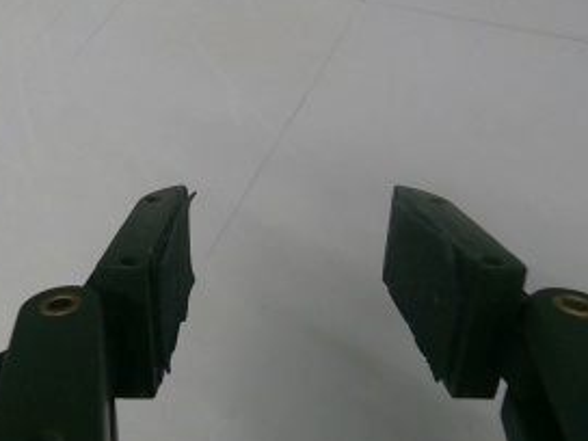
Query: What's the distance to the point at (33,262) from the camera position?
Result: Around 6.7 inches.
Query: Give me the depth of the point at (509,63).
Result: Around 7.4 inches.
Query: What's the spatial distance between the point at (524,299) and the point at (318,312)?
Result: Around 3.2 inches.
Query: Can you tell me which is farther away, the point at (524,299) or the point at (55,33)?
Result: The point at (55,33).
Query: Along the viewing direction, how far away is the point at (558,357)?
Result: Around 2.5 inches.
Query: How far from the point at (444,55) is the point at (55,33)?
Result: Around 7.5 inches.
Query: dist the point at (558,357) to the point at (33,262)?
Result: Around 6.7 inches.
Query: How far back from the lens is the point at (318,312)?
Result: Around 5.9 inches.
